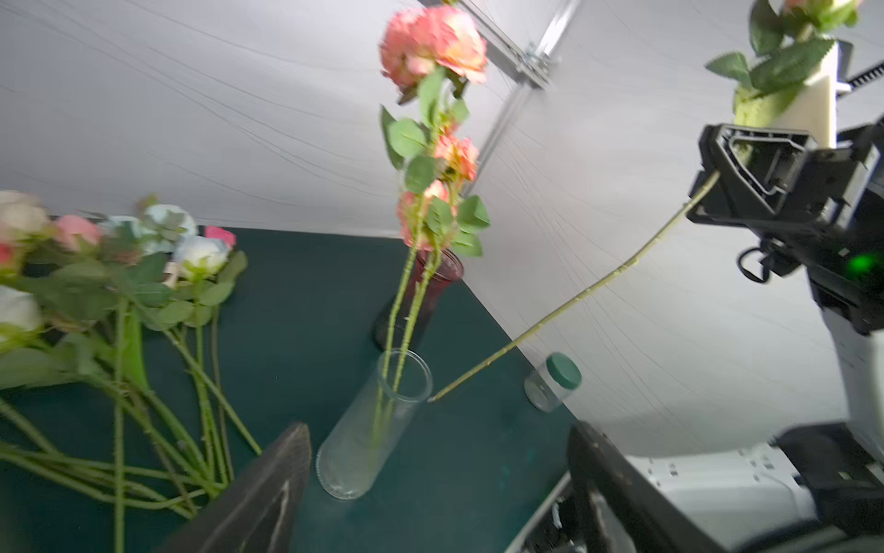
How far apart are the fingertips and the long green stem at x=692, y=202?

about 0.302 m

